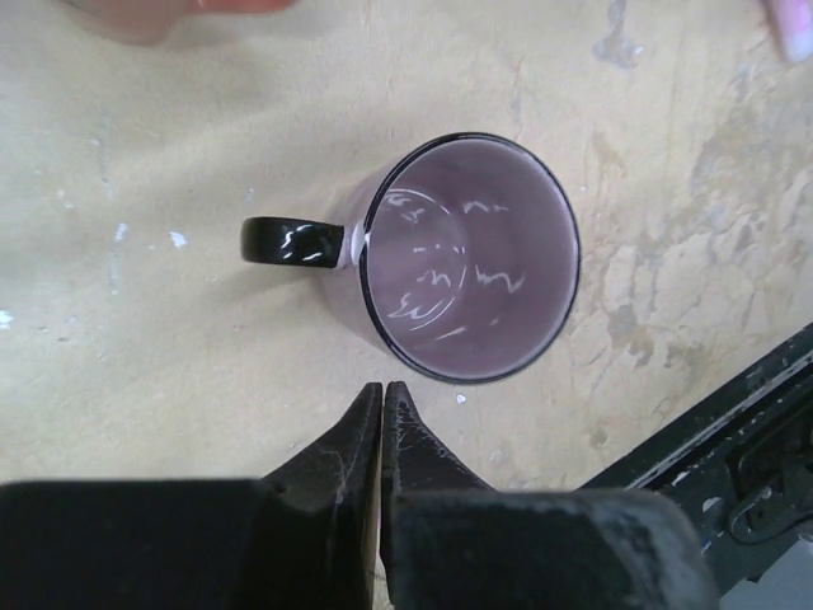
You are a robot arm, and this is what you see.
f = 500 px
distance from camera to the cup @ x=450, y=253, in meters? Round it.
0.25 m

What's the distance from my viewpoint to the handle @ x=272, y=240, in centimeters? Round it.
16 cm

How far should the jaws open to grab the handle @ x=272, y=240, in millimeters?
15 mm

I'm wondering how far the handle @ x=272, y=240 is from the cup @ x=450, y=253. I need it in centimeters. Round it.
11 cm

